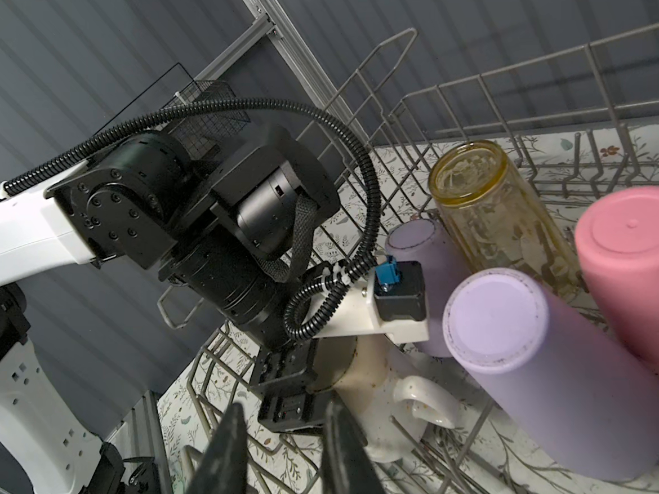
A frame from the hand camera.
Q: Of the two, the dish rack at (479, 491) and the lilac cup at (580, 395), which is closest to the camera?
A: The lilac cup.
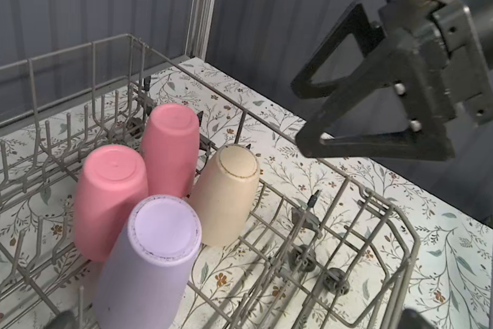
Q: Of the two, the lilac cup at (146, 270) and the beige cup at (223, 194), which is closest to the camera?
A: The lilac cup.
